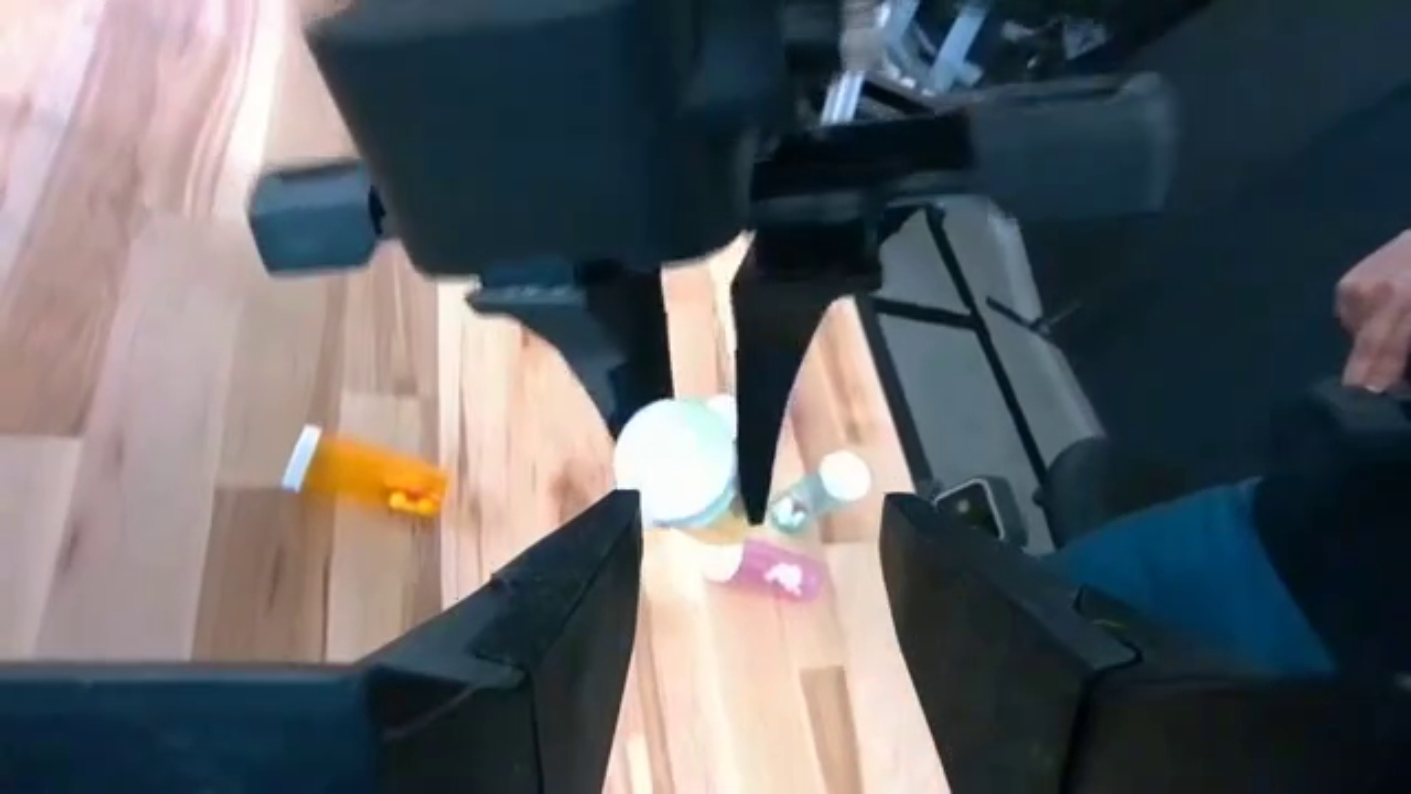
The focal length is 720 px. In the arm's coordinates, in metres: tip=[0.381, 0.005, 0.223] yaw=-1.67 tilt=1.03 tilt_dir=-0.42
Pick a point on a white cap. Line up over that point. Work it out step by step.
White cap: pixel (845, 475)
Where the gripper would land: (456, 750)
Error right in the image ≈ 0.160 m
Error up in the image ≈ 0.136 m
Image right, in the arm's axes = (cos(yaw), sin(yaw)) = (cos(-1.67), sin(-1.67)) = (-0.099, -0.995)
Image up, in the arm's axes = (-sin(yaw), cos(yaw)) = (0.995, -0.099)
Move = error right × image right + error up × image up = 0.160 × (-0.099, -0.995) + 0.136 × (0.995, -0.099) = (0.119, -0.173) m
Goal = tip + move = (0.381, 0.005) + (0.119, -0.173) = (0.500, -0.168) m
Distance to move = √(0.119² + (-0.173)²) = 0.210 m
Lined up before moving (within 0.02 m)? 0.210 ≥ 0.02, so no
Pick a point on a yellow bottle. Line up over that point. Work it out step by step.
Yellow bottle: pixel (340, 466)
Where the gripper would land: (456, 750)
Error right in the image ≈ -0.072 m
Error up in the image ≈ 0.102 m
Image right, in the arm's axes = (cos(yaw), sin(yaw)) = (cos(-1.67), sin(-1.67)) = (-0.099, -0.995)
Image up, in the arm's axes = (-sin(yaw), cos(yaw)) = (0.995, -0.099)
Move = error right × image right + error up × image up = -0.072 × (-0.099, -0.995) + 0.102 × (0.995, -0.099) = (0.109, 0.062) m
Goal = tip + move = (0.381, 0.005) + (0.109, 0.062) = (0.490, 0.067) m
Distance to move = √(0.109² + 0.062²) = 0.125 m
Lined up before moving (within 0.02 m)? 0.125 ≥ 0.02, so no
